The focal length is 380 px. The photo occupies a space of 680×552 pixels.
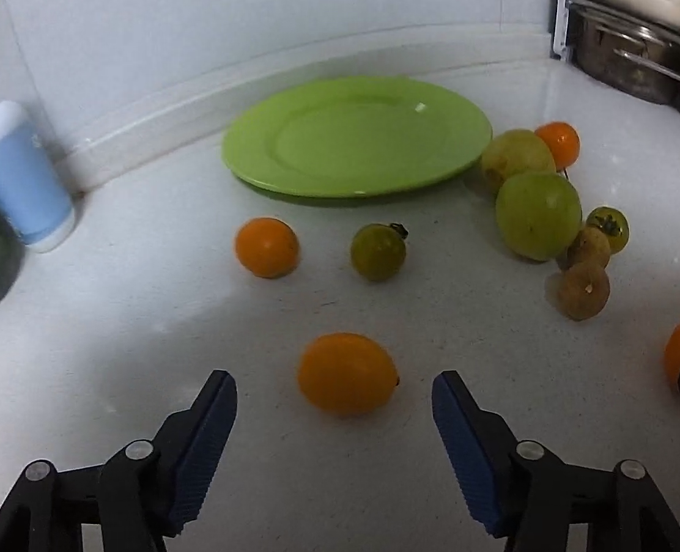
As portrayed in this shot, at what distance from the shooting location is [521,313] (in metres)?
0.172

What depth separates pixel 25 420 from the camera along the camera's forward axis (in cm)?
14.8

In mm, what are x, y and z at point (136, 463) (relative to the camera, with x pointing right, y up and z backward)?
(-44, -40, -65)

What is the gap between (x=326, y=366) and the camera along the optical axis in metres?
0.132

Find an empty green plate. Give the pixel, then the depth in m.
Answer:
(357, 135), 0.298 m

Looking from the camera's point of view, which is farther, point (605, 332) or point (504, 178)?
point (504, 178)

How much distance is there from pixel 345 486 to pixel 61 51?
0.392 metres

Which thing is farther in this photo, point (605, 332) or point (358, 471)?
point (605, 332)

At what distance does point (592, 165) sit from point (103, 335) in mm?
384

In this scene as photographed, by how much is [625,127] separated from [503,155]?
0.275 m

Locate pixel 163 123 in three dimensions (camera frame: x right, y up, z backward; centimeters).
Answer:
(-17.1, 14.9, -31.5)

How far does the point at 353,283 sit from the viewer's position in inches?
7.74

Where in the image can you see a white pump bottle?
(14,172)

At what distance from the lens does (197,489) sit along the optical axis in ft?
0.237

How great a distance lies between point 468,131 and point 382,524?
0.892ft

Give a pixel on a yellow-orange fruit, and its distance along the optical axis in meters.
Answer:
(348, 373), 0.130 meters

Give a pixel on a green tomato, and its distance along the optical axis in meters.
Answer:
[378, 252], 0.182 meters

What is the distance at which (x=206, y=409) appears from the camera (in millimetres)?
88

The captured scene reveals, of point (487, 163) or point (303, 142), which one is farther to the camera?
point (303, 142)

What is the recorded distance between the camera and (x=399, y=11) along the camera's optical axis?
1.186 ft

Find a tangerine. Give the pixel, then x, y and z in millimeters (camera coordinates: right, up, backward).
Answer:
[559, 144], at (161, 97, -230)

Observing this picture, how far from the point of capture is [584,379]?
14.3 cm

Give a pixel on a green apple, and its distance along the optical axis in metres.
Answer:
(539, 214), 0.166 metres
